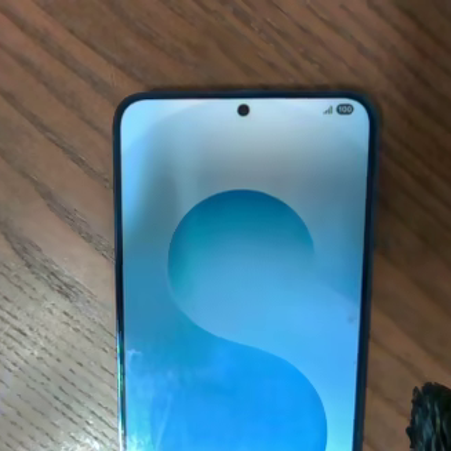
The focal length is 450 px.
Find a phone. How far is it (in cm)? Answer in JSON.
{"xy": [244, 164], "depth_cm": 12.6}
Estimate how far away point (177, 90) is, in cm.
13.5
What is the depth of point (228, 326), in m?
0.13
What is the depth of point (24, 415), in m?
0.15
